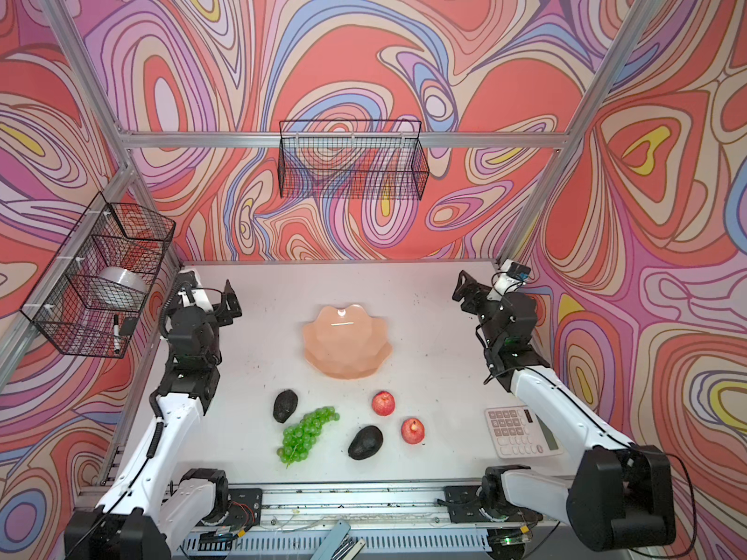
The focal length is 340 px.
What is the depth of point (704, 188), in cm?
60.7
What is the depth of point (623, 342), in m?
0.783
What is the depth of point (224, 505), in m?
0.681
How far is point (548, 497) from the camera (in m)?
0.530
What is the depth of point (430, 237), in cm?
120.4
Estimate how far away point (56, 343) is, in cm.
67.0
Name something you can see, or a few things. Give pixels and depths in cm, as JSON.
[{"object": "green grape bunch", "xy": [298, 438], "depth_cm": 79.8}, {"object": "white tape roll", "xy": [115, 287], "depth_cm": 70.9}, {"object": "teal tool at front", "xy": [337, 544], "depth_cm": 67.7}, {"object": "pink faceted fruit bowl", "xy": [349, 342], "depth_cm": 100.5}]
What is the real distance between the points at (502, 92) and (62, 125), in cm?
103.0
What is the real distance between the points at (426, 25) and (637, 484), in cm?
92.7
